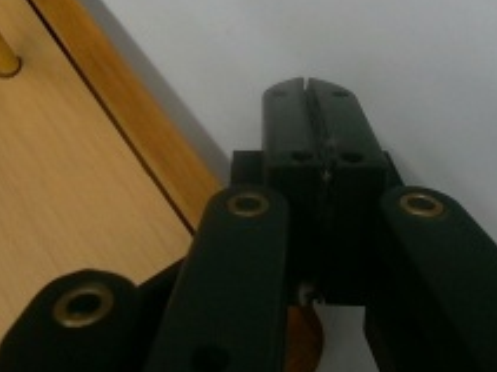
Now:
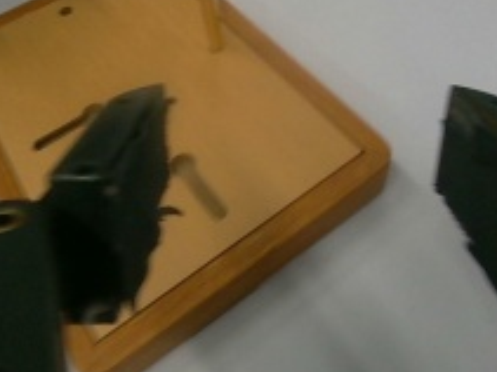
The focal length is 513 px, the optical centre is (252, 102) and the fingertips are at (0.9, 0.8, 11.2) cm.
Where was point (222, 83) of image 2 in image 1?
[4, 148]
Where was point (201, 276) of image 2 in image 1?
out of view
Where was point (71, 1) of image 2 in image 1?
out of view
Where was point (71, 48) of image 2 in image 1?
out of view
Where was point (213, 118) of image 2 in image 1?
out of view
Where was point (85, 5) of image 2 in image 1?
out of view
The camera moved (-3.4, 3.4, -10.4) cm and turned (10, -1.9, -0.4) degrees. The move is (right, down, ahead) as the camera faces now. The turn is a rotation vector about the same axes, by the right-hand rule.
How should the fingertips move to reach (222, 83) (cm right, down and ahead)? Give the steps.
Same point in image 1: (4, 148)
Lens distortion: small
Without the rotation = (4, 148) rotated by (-10, 1.9, 0.4) degrees = (17, 237)
Parallax in x = 17 − 222 = -205 px
Pixels from centre = 17 − 252 = -235 px
Depth = (focal length × move right − pixels from centre × move ahead) ÷ parallax = (513 × (-3.4) − (-235) × (-10.4)) ÷ (-205) = (-1744.2 − 2444) ÷ (-205) = -4188.2 ÷ (-205) = 20.4 cm
Right of the camera = (x − centre x) × depth ÷ focal length = (222 − 252) × 20.4 ÷ 513 = -1.2 cm
Down from the camera = (y − centre y) × depth ÷ focal length = (83 − 102) × 20.4 ÷ 513 = -0.8 cm
Offset = (right, down, depth) − fingertips = (-1.2, -0.8, 20.4) − (0.9, 0.8, 11.2) = (-2.1, -1.6, 9.2) cm
Between the fingers? no
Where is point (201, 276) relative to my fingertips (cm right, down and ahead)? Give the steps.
Same point in image 1: out of view, so can't triangulate
Depth by eye ≈ 15.3 cm
Right of the camera = (x − centre x) × depth ÷ focal length = (201 − 252) × 15.3 ÷ 513 = -1.5 cm
Down from the camera = (y − centre y) × depth ÷ focal length = (276 − 102) × 15.3 ÷ 513 = 5.2 cm
Offset = (right, down, depth) − fingertips = (-1.5, 5.2, 15.3) − (0.9, 0.8, 11.2) = (-2.4, 4.4, 4.1) cm
Between the fingers? no
